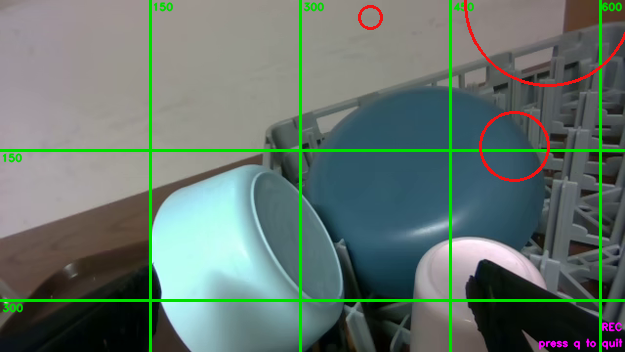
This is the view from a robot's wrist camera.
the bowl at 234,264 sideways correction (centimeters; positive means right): -3.1
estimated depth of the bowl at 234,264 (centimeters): 13.3
